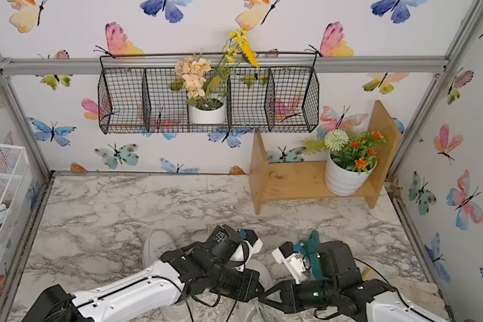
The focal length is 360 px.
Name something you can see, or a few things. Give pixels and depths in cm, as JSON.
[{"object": "wooden shelf stand", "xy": [285, 181], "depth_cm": 111.5}, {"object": "white pot orange flowers", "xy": [349, 161], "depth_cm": 102.3}]
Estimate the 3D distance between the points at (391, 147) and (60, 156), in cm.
100.3
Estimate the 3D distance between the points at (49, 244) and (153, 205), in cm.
32.7
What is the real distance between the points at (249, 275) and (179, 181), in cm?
57.8
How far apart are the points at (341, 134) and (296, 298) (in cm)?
50.5
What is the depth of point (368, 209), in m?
1.141
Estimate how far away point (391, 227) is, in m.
1.094
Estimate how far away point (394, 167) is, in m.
1.229
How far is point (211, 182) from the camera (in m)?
1.216
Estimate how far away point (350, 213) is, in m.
1.126
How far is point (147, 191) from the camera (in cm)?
119.4
